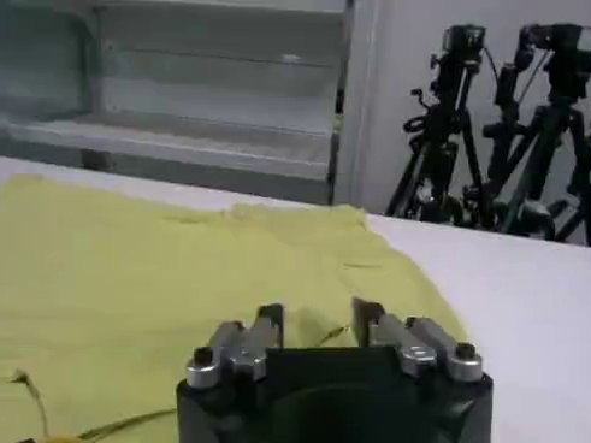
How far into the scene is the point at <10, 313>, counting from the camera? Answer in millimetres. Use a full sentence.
The point at <10, 313> is at a depth of 271 mm.
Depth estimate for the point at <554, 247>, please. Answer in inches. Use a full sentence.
Relative to the camera, the point at <554, 247> sits at a depth of 17.2 in.
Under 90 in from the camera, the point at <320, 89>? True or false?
True
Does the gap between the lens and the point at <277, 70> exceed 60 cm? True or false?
True
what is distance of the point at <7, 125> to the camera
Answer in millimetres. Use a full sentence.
From where the picture was taken, the point at <7, 125> is about 1130 mm away.
